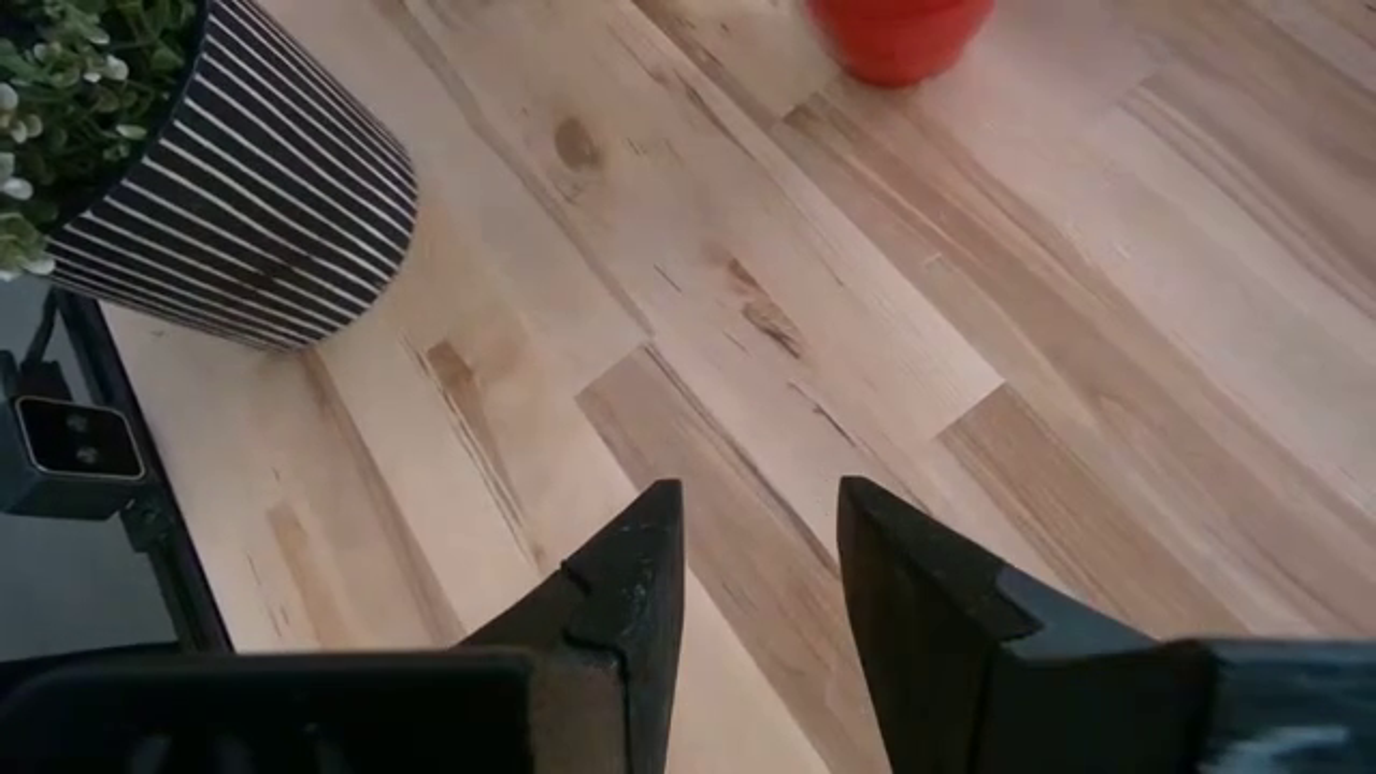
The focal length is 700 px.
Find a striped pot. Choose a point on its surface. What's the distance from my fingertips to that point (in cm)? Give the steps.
Where the fingertips would meet: at (767, 508), depth ≈ 10.9 cm
Striped pot: at (241, 239), depth ≈ 25.6 cm
Forward = object depth − fingertip depth = 25.6 − 10.9 = 14.7 cm
Right of the fingertips ≈ -18.0 cm
Down from the fingertips ≈ -7.4 cm
Total distance = √(forward² + right² + down²) = √(14.7² + (-18.0)² + (-7.4)²) = 24.4 cm
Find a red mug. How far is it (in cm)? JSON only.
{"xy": [899, 39], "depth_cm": 25.8}
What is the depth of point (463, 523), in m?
0.287
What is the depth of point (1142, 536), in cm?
22.7
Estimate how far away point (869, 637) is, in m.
0.092
